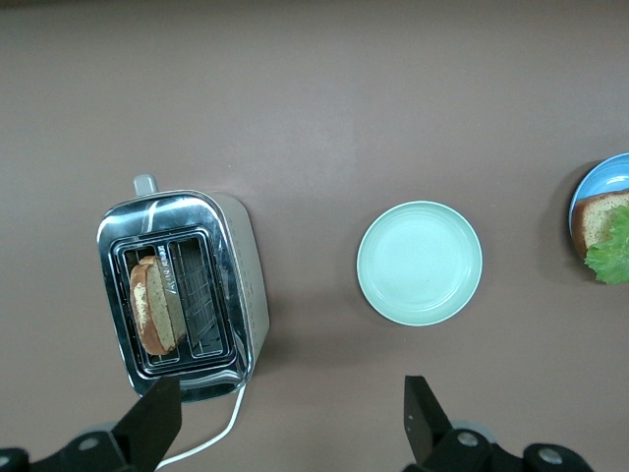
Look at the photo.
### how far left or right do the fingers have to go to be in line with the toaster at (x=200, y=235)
Left by 12.3 centimeters.

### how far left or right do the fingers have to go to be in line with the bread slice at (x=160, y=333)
Left by 15.5 centimeters.

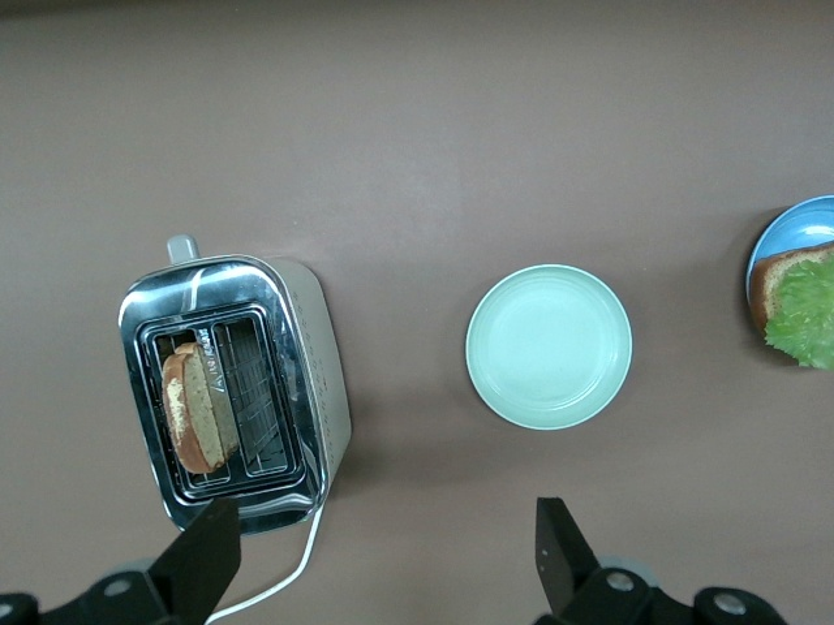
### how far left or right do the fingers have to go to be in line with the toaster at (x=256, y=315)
Left by 13.1 centimeters.

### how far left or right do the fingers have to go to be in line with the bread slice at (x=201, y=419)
Left by 16.7 centimeters.

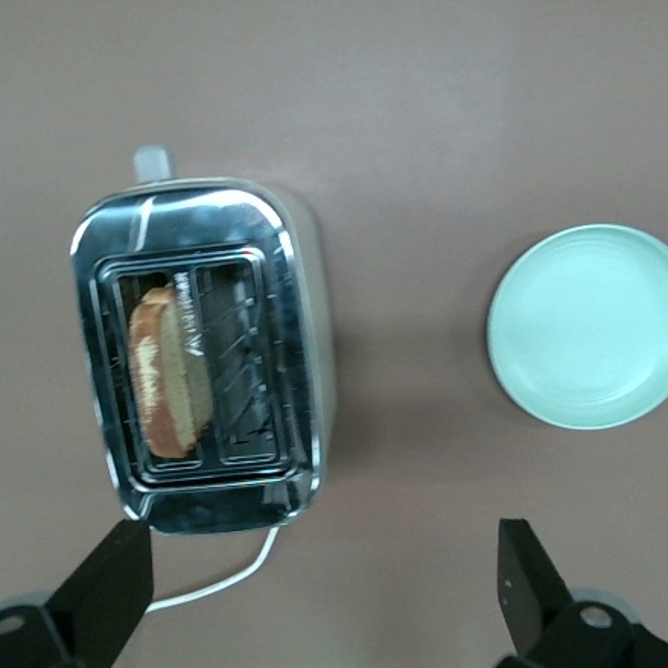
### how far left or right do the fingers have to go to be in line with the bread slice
Left by 10.7 centimeters.

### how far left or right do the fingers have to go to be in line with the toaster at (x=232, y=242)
Left by 7.5 centimeters.

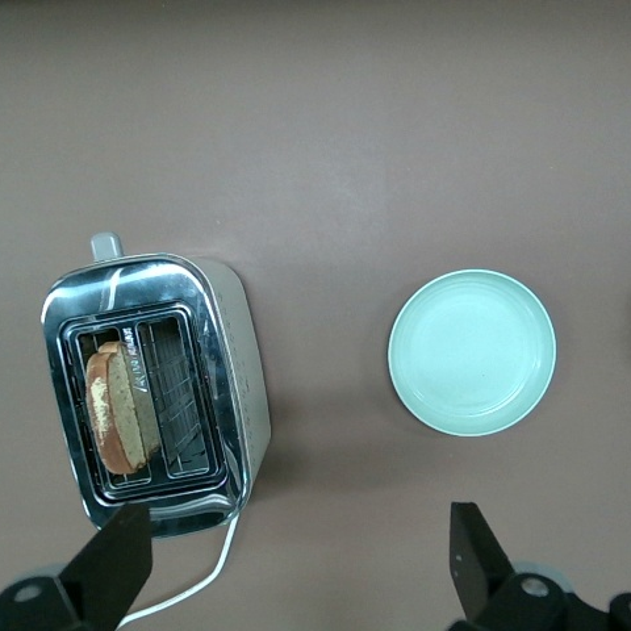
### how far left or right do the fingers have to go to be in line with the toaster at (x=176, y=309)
Left by 12.3 centimeters.

